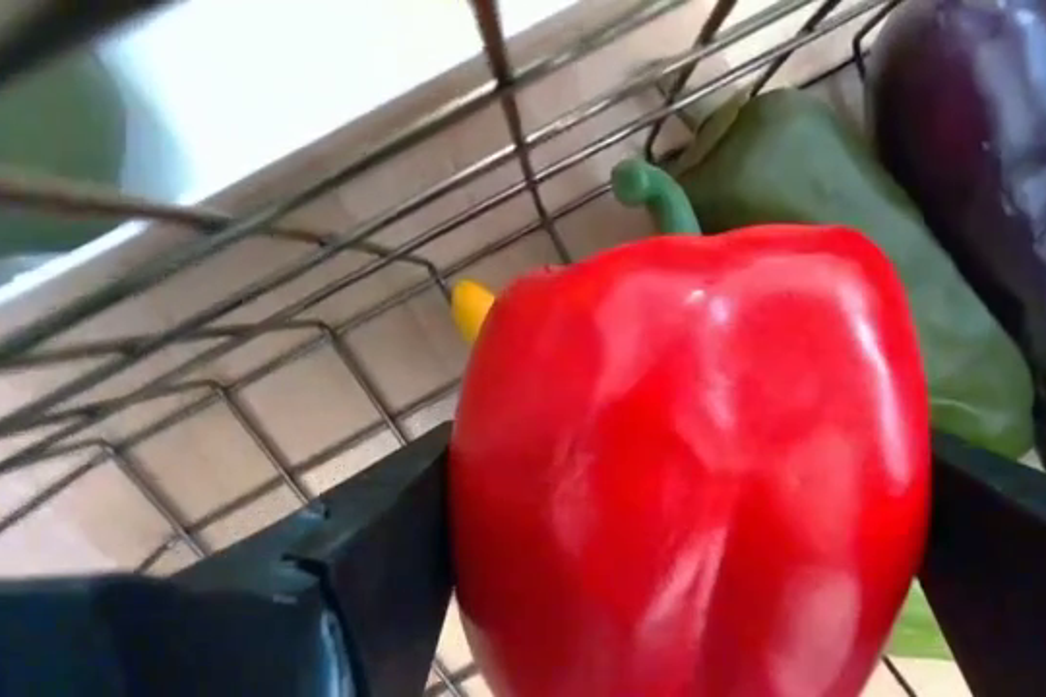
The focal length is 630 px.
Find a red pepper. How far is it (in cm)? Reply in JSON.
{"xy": [694, 465], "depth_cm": 7.1}
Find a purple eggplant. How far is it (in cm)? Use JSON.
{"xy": [1043, 213], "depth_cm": 12.9}
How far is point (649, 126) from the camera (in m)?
0.146
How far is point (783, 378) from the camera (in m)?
0.074
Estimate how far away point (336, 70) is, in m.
0.127
